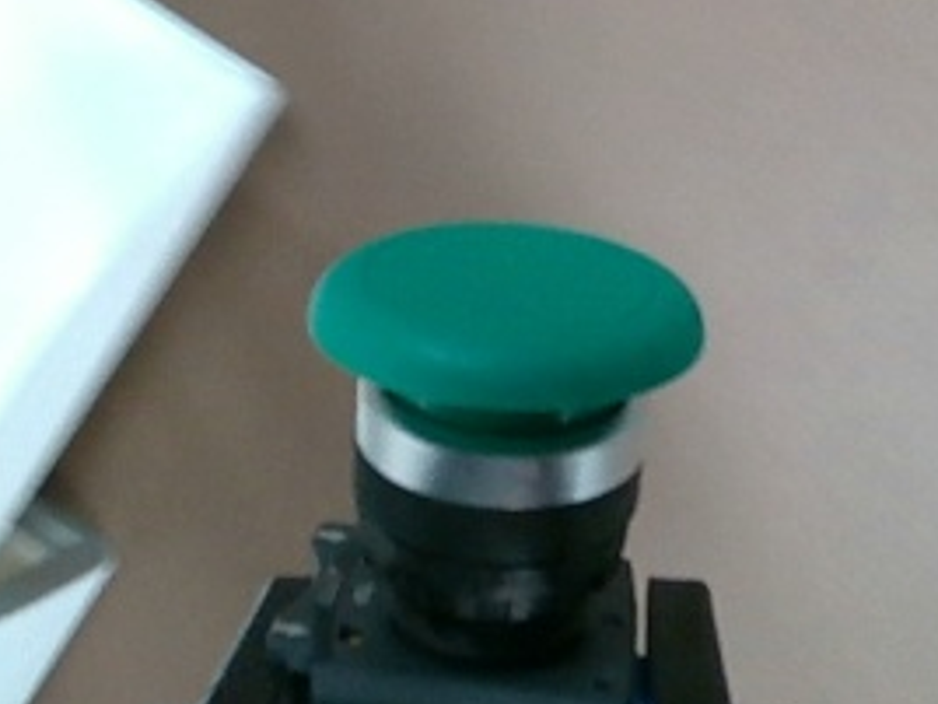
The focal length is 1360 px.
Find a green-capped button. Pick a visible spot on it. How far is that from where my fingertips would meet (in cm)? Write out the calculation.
Where the fingertips would meet: pixel (493, 663), depth ≈ 16.4 cm
Green-capped button: pixel (470, 320), depth ≈ 13.5 cm
Ahead = object depth − fingertip depth = 13.5 − 16.4 = -2.9 cm
Right of the fingertips ≈ 0.0 cm
Down from the fingertips ≈ -4.5 cm
Distance = √(ahead² + right² + down²) = √((-2.9)² + 0.0² + (-4.5)²) = 5.4 cm
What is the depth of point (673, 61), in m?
0.436
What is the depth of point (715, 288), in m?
0.432
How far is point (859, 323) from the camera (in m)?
0.427
